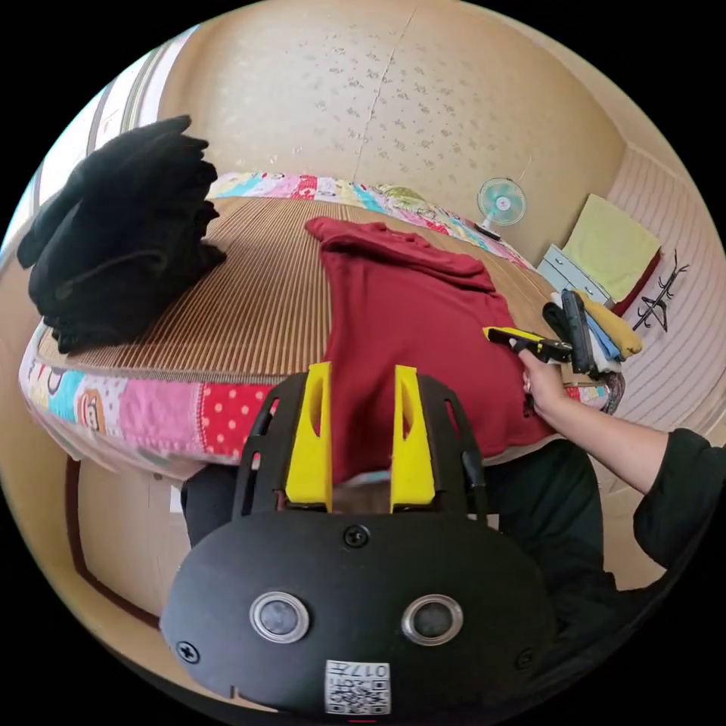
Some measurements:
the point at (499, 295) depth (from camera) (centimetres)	44.2
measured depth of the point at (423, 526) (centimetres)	4.7
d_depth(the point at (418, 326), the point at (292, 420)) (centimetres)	21.0
